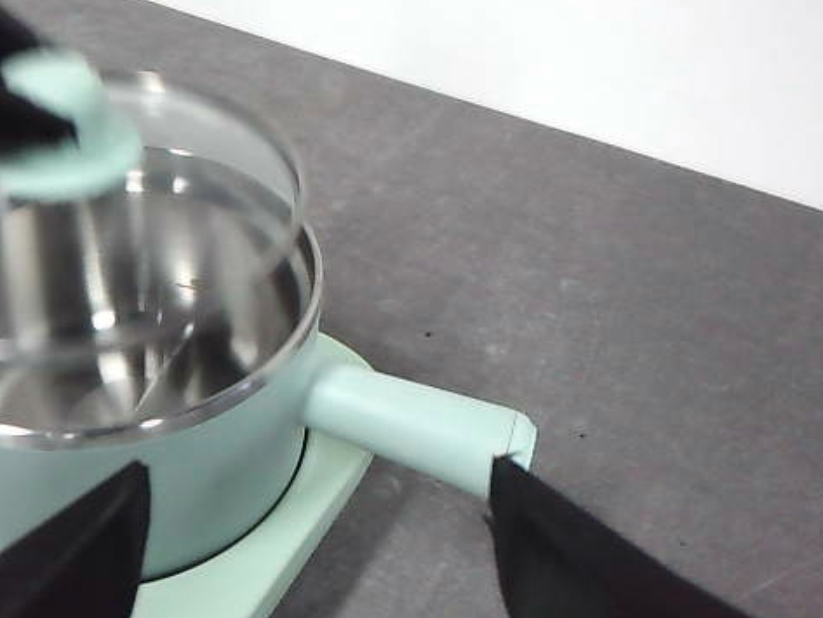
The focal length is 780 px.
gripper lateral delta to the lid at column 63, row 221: left: 98 millimetres
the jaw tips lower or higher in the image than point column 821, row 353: lower
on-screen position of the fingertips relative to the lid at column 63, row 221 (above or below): below
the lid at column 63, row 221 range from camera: 299 millimetres
